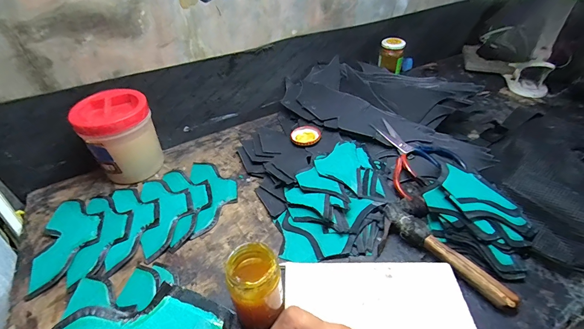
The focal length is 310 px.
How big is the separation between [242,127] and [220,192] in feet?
0.712

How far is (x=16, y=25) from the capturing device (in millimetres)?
492

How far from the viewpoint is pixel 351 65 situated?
0.795m

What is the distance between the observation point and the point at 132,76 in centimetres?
61.4

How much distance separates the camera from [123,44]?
0.576m

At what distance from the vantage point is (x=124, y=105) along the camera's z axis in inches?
22.32

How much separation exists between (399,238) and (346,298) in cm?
13.1

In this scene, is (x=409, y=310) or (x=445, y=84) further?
(x=445, y=84)

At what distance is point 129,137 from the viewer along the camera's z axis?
53.5cm

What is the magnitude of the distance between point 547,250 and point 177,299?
476mm

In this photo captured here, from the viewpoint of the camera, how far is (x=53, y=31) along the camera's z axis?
20.31 inches

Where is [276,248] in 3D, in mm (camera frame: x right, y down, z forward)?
(-24, 128, 466)

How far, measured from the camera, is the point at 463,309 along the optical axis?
1.223 feet

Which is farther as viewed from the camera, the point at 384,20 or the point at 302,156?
the point at 384,20

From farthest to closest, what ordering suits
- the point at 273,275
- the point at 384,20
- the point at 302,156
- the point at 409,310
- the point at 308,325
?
the point at 384,20, the point at 302,156, the point at 409,310, the point at 273,275, the point at 308,325

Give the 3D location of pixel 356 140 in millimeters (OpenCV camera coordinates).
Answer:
(129, -49, 619)

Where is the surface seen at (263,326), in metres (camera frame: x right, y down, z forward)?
(-0.033, 0.186, 0.353)

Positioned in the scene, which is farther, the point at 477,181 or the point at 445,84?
the point at 445,84

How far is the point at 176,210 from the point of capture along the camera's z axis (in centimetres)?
52.0

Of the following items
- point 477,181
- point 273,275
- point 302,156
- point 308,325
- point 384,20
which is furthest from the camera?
point 384,20

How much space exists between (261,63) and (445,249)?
53.2cm

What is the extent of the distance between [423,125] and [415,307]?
1.184 feet

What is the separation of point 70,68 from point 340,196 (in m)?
0.535
